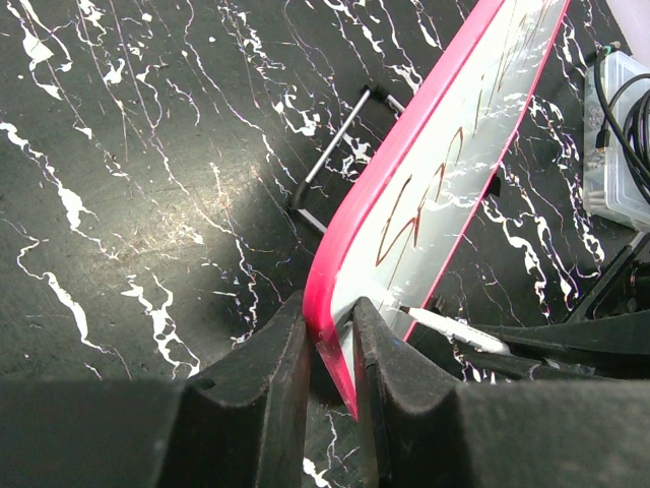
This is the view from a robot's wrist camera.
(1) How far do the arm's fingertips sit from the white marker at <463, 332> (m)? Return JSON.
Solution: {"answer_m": 0.134}
